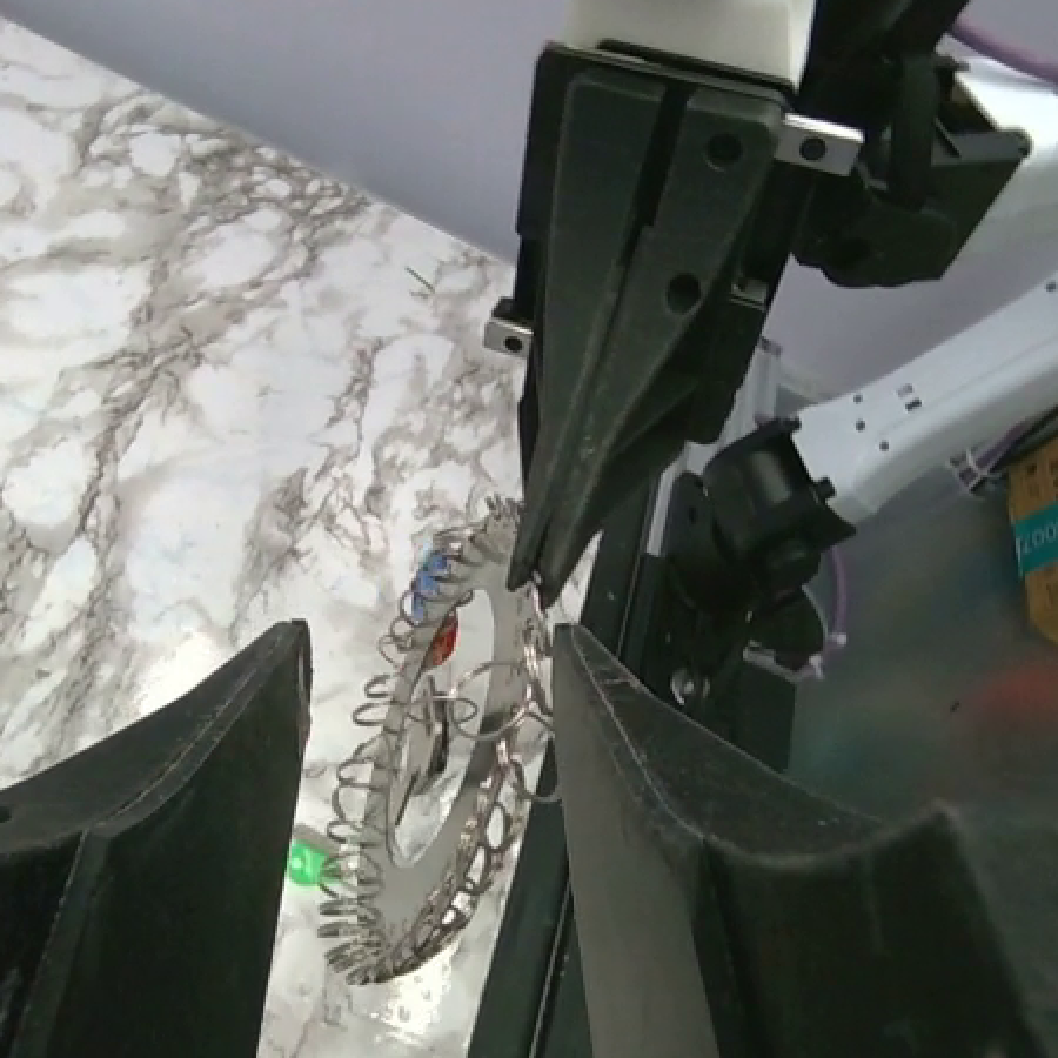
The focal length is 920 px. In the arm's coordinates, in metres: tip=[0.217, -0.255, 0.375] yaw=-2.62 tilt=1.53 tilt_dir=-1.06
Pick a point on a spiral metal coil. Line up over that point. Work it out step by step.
Spiral metal coil: pixel (396, 908)
Where the gripper would land: (208, 1014)
Error right in the image ≈ 0.025 m
Error up in the image ≈ -0.011 m, after correcting for the viewing angle (in raw pixels, the point is above the landing spot)
Image right, in the arm's axes = (cos(yaw), sin(yaw)) = (cos(-2.62), sin(-2.62)) = (-0.867, -0.498)
Image up, in the arm's axes = (-sin(yaw), cos(yaw)) = (0.498, -0.867)
Move = error right × image right + error up × image up = 0.025 × (-0.867, -0.498) + (-0.011) × (0.498, -0.867) = (-0.027, -0.003) m
Goal = tip + move = (0.217, -0.255) + (-0.027, -0.003) = (0.190, -0.258) m
Distance to move = √((-0.027)² + (-0.003)²) = 0.027 m
Lined up before moving (within 0.02 m)? 0.027 ≥ 0.02, so no
